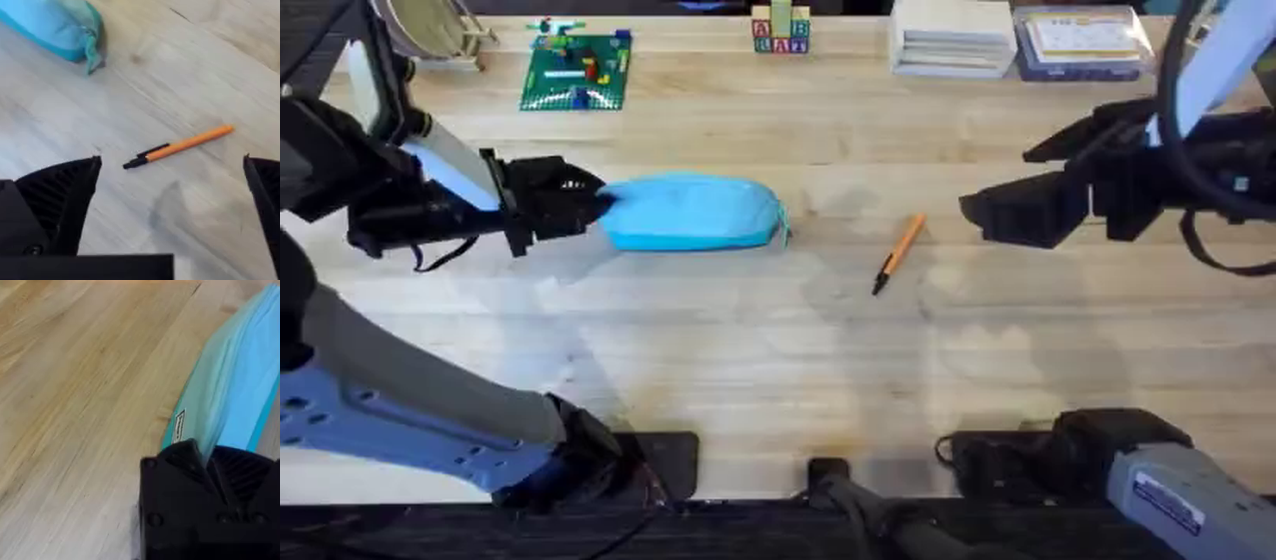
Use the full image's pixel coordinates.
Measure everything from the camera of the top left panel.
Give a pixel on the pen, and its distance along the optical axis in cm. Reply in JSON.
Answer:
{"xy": [179, 146], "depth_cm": 39.0}

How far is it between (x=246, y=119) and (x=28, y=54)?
31.5 centimetres

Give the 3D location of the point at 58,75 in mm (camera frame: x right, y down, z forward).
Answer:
(-111, -90, 451)

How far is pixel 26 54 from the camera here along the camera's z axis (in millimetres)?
467

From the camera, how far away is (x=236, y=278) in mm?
362

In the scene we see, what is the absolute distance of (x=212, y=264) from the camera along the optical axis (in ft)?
1.216

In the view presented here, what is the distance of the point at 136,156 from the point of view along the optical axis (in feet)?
1.326

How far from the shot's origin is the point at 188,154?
0.396 metres

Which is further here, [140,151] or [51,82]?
[51,82]

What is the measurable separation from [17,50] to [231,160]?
33.7 centimetres

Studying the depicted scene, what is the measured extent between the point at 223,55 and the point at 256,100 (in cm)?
7.3

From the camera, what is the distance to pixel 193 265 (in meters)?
0.375

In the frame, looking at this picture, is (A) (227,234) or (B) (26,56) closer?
(A) (227,234)

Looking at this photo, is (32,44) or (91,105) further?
(32,44)

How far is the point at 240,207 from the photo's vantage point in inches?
14.66

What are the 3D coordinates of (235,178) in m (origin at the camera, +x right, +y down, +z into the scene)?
(0.116, 0.047, 0.379)

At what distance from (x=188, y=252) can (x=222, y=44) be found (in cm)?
26.5

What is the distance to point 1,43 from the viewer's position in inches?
18.82
